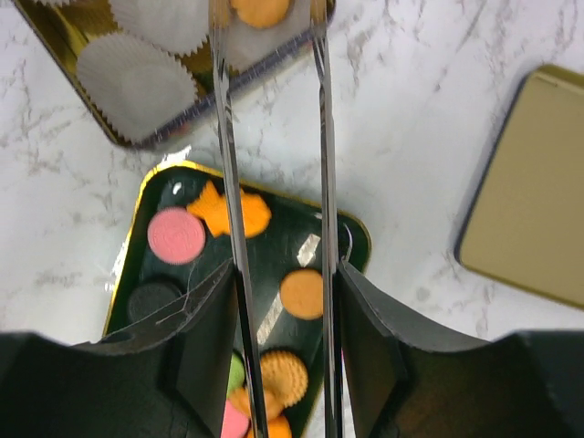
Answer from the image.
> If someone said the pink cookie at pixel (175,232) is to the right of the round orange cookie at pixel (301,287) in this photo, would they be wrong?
yes
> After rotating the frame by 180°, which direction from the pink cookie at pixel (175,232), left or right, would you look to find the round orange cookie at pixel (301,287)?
left
